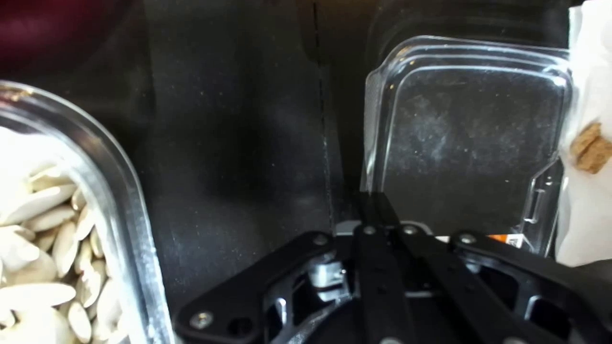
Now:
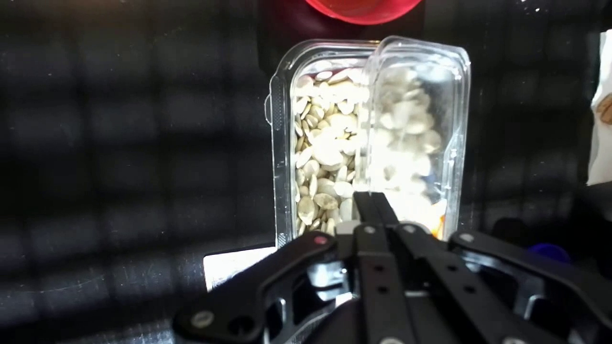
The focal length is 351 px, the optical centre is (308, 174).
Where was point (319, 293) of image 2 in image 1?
moved
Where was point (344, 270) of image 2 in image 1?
moved
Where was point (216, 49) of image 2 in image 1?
out of view
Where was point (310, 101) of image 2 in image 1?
out of view
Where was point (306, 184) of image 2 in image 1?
out of view
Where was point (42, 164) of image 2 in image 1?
out of view
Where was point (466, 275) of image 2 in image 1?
on the gripper
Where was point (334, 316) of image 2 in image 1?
on the gripper
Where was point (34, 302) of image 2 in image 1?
out of view
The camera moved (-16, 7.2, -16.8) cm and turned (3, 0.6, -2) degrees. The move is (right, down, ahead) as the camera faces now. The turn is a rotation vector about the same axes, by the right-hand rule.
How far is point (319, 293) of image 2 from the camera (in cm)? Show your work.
In image 1: it moved, so can't triangulate
Estimated depth ≈ 12.3 cm
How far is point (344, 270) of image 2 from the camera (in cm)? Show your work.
In image 1: it moved, so can't triangulate
Estimated depth ≈ 12.3 cm
